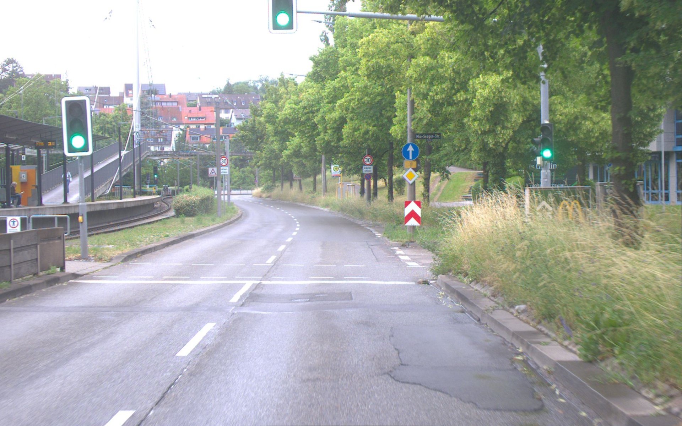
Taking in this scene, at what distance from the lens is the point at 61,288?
2041 centimetres

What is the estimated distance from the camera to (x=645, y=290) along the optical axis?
28.5 ft

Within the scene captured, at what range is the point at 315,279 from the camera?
23.6 meters

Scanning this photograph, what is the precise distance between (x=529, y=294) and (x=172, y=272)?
12596 millimetres

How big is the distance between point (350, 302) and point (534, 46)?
4.74 metres

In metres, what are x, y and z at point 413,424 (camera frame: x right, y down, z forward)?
(0.52, 1.49, 8.44)

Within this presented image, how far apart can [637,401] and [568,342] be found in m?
2.83

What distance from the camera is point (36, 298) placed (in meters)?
18.7

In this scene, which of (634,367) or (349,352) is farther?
(349,352)

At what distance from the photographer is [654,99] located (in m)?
17.2

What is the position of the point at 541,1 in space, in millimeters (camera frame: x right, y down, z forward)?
(2474, -2507, 14829)

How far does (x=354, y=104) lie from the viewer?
59268 mm

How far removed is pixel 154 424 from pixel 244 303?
972cm

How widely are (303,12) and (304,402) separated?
18935 millimetres

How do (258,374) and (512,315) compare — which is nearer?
(258,374)

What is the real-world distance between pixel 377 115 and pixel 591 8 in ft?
147

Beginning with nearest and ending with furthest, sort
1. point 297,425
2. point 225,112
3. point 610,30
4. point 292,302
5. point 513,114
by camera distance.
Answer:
1. point 297,425
2. point 610,30
3. point 292,302
4. point 513,114
5. point 225,112

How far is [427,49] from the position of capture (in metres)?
38.7

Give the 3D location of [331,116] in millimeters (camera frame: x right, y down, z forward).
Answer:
(-427, -5188, 68746)

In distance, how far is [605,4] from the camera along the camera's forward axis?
14.5 metres

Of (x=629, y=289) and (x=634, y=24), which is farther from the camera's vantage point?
(x=634, y=24)

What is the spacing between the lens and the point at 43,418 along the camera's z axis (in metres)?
8.68

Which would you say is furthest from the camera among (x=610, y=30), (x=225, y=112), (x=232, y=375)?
(x=225, y=112)
